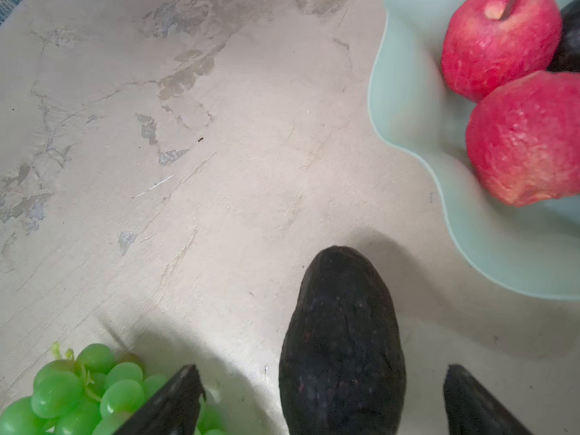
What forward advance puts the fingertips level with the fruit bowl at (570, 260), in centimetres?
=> 3.0
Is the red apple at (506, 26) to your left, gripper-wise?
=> no
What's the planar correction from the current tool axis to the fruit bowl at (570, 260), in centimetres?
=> 9.5 to the right and 2.4 up
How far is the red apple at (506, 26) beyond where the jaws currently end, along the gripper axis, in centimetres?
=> 9.9
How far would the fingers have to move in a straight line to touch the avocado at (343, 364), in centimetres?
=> 2.1
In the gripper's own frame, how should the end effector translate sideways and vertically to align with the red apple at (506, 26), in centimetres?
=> 8.8 to the right and 10.1 up
